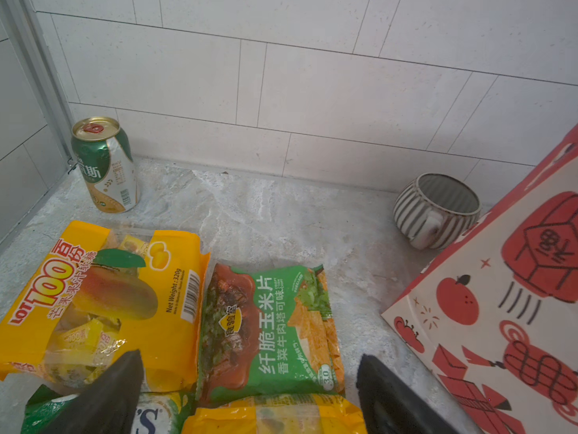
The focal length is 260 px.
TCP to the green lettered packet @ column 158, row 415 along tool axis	6 cm
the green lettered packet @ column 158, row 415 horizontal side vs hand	Left
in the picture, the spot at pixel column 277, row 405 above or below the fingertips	Below
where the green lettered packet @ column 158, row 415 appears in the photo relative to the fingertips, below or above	Below
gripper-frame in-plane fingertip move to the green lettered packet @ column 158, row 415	7 cm to the left / 14 cm down
